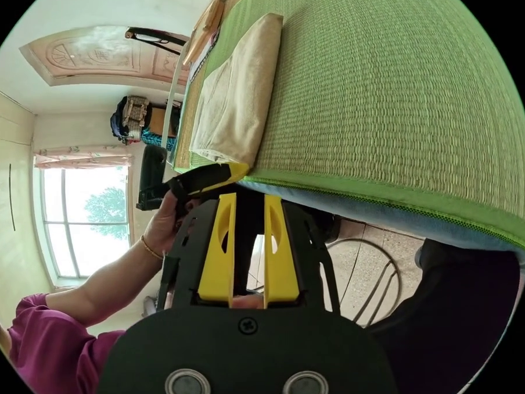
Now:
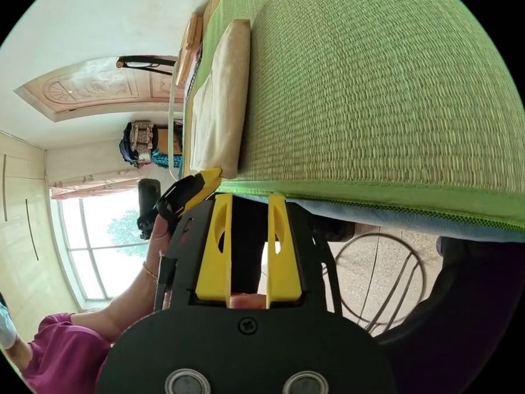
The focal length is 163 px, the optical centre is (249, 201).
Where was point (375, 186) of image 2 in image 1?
[391, 187]
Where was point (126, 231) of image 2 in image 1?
[104, 209]
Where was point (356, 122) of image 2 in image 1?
[382, 132]
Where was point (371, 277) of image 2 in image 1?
[349, 280]
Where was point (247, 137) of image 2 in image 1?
[263, 126]
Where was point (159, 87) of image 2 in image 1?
[162, 65]
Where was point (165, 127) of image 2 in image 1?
[160, 107]
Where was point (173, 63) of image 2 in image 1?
[183, 42]
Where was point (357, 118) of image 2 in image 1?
[383, 130]
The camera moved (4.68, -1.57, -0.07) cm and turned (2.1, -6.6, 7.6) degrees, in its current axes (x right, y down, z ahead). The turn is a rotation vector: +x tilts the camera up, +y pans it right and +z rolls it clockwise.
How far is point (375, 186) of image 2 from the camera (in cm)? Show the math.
In image 1: (391, 187)
Lens distortion: too large to triangulate
Estimated depth ≈ 10.6 cm
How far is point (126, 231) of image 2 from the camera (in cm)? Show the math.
In image 1: (104, 209)
Lens distortion: too large to triangulate
Estimated depth ≈ 283.9 cm
